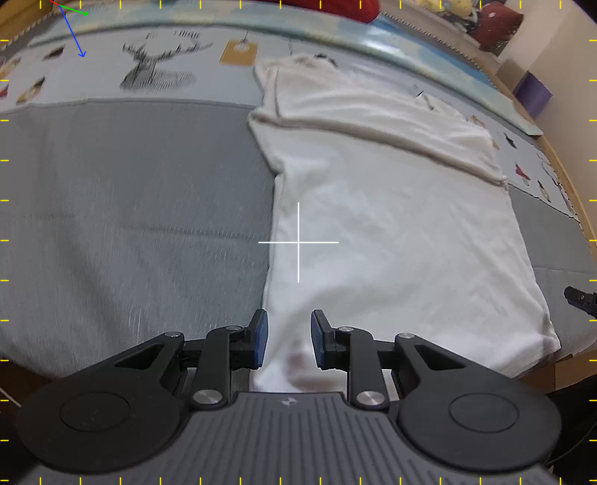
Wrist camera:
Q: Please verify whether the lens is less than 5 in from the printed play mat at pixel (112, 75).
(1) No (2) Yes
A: 1
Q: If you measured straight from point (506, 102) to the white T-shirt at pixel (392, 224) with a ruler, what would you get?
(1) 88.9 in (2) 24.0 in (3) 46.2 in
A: 3
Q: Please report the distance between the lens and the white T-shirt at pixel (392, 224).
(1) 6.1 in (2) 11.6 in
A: 2
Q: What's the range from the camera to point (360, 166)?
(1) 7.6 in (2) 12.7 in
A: 2
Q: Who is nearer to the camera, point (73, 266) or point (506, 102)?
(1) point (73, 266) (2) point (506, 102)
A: 1
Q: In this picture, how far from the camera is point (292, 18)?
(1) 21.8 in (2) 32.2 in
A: 1
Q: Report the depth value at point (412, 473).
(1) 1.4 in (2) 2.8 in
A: 1
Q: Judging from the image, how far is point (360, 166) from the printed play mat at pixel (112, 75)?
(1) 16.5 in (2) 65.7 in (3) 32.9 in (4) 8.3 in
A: 1
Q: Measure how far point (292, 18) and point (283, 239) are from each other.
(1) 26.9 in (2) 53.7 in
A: 1
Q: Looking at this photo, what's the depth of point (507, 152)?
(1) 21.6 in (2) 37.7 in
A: 1
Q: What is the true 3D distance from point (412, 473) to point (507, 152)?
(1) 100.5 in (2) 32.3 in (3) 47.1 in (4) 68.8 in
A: 2
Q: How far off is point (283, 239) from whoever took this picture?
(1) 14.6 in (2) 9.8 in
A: 2
